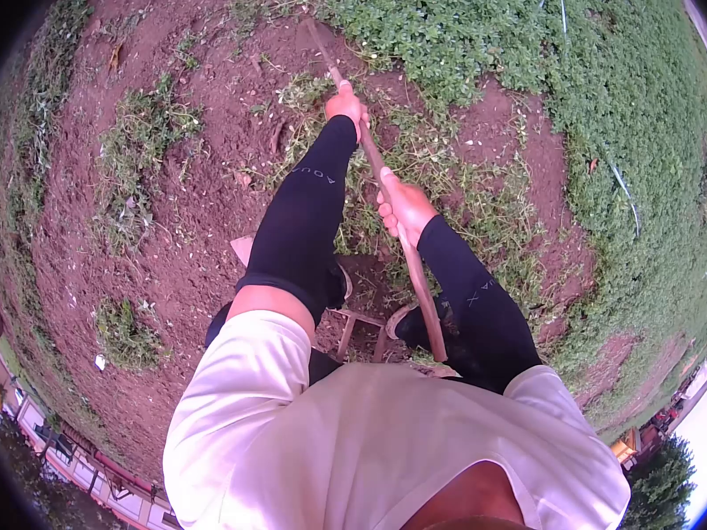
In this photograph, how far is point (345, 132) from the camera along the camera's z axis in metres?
0.376

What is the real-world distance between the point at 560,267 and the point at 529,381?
79.8 centimetres

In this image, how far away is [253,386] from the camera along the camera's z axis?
164 millimetres

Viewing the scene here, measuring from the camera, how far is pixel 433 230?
1.187 feet

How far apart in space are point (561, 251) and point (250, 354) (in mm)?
1032

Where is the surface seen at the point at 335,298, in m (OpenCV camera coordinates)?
(-0.044, 0.084, 0.666)

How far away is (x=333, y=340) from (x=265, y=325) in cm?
70.5

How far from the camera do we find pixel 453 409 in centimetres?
22.6

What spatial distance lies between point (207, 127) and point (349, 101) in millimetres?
444

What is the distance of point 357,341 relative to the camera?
86.9 centimetres

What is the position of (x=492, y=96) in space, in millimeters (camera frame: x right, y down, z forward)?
(370, -458, 557)

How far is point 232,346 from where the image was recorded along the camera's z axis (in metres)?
0.181

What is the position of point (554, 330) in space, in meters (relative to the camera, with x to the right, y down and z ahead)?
(0.920, 0.305, 0.967)

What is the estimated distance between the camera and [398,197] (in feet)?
1.230

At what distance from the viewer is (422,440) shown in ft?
0.579

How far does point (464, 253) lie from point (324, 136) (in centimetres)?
25.5

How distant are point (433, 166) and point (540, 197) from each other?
399mm

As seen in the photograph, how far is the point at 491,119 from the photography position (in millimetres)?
583
